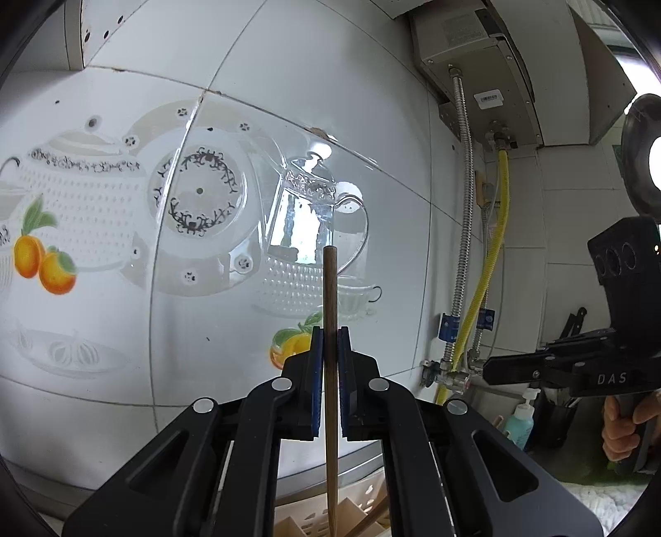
Question: From where this photo was taken, how far away is the spot at <490, 379>?
Answer: 13.6 centimetres from the camera.

Question: How far does the spot at <517, 349> sit from the spot at <490, 379>?
Answer: Just about 48.3 centimetres.

Question: How far away does the spot at <142, 161> sit from the point where this was shot?
Answer: That's 12.8 centimetres.

Question: From the camera's point of view, which is nearer: the spot at <360, 68> or the spot at <449, 298>?
Answer: Closer: the spot at <360, 68>

Question: Say the depth of the spot at <452, 207>.
Answer: I'd estimate 41.4 centimetres.

Question: I'm wondering how far the spot at <452, 207> is from the spot at <351, 260>.
Answer: approx 27.1 centimetres

